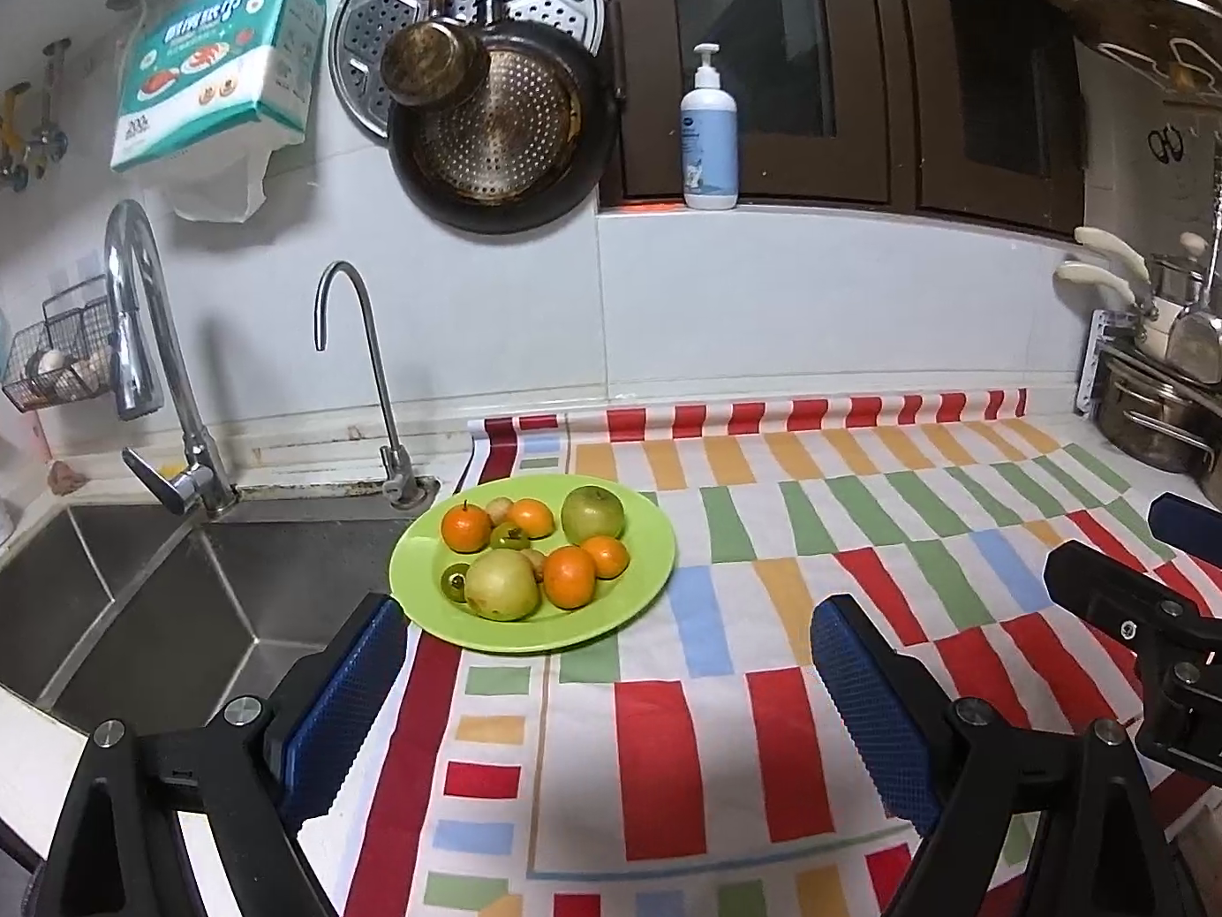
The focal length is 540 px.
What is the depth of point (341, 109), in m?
0.447
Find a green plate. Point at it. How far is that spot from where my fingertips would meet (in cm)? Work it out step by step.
Where the fingertips would meet: pixel (607, 591), depth ≈ 13.1 cm
Green plate: pixel (420, 557), depth ≈ 40.4 cm
Ahead = object depth − fingertip depth = 40.4 − 13.1 = 27.3 cm
Right of the fingertips ≈ -14.7 cm
Down from the fingertips ≈ 5.0 cm
Distance = √(ahead² + right² + down²) = √(27.3² + (-14.7)² + 5.0²) = 31.4 cm
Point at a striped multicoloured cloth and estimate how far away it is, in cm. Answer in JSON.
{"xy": [656, 800], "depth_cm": 23.4}
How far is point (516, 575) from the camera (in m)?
0.342
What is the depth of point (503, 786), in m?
0.244
